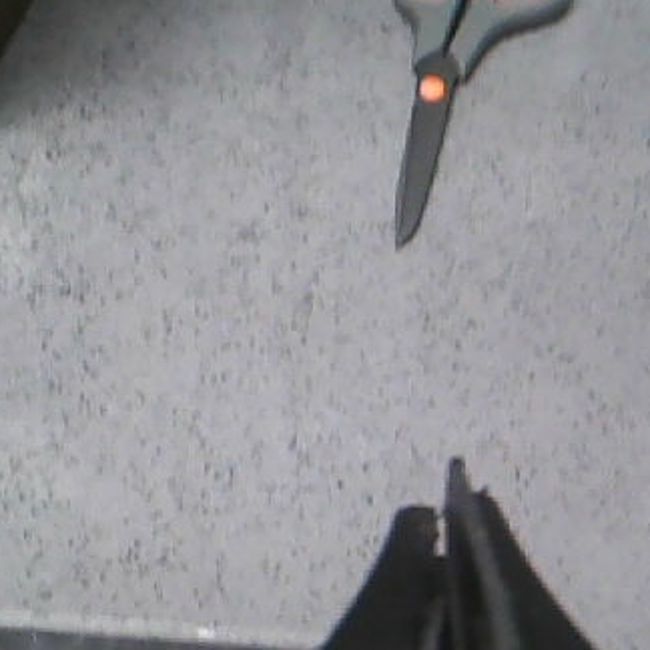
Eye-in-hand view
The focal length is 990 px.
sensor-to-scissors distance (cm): 43.1
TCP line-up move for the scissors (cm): 0.6 to the right, 3.7 up
